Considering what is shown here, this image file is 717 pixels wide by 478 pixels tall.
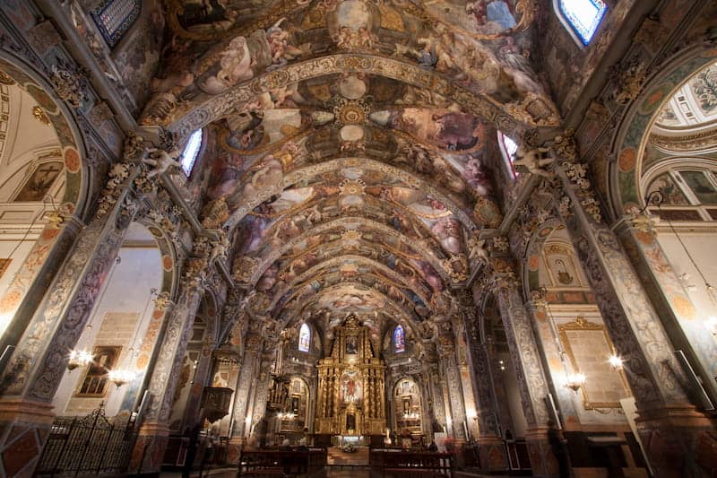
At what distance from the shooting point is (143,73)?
892cm

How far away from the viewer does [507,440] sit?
1186 centimetres

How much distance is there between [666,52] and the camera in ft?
19.4

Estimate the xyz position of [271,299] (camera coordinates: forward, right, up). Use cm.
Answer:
(1983, -517, -361)

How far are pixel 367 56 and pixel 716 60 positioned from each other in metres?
7.92

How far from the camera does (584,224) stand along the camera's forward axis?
7.03 m

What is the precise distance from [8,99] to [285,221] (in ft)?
33.7

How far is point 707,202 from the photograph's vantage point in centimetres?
979

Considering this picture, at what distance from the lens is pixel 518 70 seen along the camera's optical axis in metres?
8.97

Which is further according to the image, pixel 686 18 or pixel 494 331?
pixel 494 331

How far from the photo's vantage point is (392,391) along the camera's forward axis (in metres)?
32.7

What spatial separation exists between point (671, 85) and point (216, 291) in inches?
584

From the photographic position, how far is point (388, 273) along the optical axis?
2272 centimetres

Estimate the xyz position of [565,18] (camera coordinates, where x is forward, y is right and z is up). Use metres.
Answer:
(8.22, 5.09, 5.41)

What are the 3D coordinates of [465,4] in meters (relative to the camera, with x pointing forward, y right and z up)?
(9.07, 2.90, 6.33)

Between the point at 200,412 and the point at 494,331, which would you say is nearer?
the point at 200,412

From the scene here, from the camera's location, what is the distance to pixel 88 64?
6.98 meters

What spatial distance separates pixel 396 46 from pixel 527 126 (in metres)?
4.56

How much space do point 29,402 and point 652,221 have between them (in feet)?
38.0

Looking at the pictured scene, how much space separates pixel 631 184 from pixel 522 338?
5321 millimetres

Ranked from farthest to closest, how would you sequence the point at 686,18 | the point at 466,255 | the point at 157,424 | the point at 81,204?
1. the point at 466,255
2. the point at 157,424
3. the point at 81,204
4. the point at 686,18

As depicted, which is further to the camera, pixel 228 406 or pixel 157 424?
pixel 228 406

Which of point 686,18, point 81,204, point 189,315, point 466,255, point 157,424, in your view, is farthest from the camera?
point 466,255
